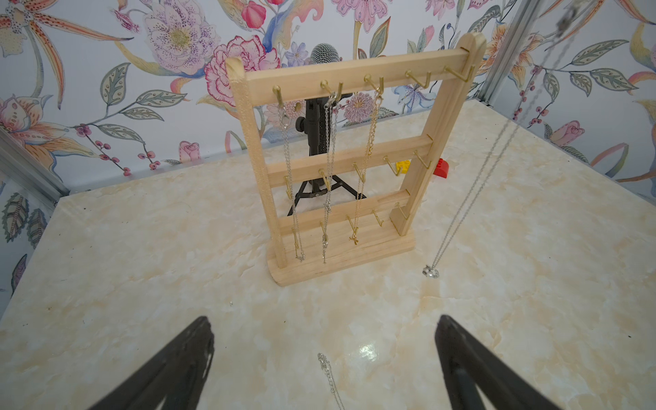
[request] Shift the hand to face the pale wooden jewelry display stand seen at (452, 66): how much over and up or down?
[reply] 11.8 centimeters right and 9.5 centimeters up, roughly.
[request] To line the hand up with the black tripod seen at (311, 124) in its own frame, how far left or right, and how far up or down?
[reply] It's 2.1 centimeters left and 2.6 centimeters up in the gripper's frame.
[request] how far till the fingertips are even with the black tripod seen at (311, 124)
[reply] Something like 29.3 centimeters.
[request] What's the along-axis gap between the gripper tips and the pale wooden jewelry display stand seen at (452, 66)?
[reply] 17.9 centimeters or so.
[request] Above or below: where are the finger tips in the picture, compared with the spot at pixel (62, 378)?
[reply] In the picture, the finger tips are above the spot at pixel (62, 378).
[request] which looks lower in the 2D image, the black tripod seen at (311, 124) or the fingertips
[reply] The fingertips are lower in the 2D image.
